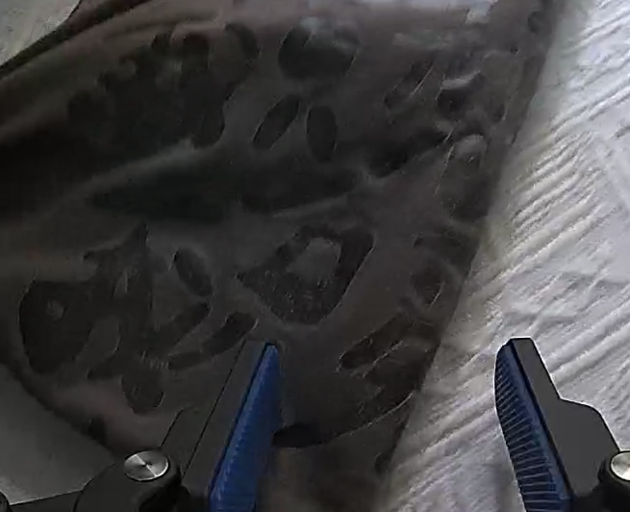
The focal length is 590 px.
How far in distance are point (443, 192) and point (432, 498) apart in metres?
0.073

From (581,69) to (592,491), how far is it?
0.149m

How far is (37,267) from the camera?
0.162m

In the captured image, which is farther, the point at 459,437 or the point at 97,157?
the point at 97,157

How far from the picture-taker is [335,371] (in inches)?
5.12

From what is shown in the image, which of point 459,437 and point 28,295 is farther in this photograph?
point 28,295

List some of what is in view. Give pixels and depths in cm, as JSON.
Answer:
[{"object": "brown garment", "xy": [222, 109], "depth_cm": 16.7}]

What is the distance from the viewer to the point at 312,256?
5.78 inches

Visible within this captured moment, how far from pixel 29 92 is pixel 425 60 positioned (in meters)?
0.132

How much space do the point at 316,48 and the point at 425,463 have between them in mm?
117

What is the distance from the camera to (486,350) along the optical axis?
0.445ft

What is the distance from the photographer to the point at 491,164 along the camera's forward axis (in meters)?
0.148

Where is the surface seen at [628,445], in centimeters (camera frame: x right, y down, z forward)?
(6.7, 4.3, 11.2)

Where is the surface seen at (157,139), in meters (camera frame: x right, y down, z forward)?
(-0.047, -0.034, 0.170)

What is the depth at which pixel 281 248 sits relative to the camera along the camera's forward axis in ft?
0.494

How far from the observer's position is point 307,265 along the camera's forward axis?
14.6 cm

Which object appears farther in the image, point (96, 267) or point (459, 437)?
point (96, 267)

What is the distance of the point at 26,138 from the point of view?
0.584ft
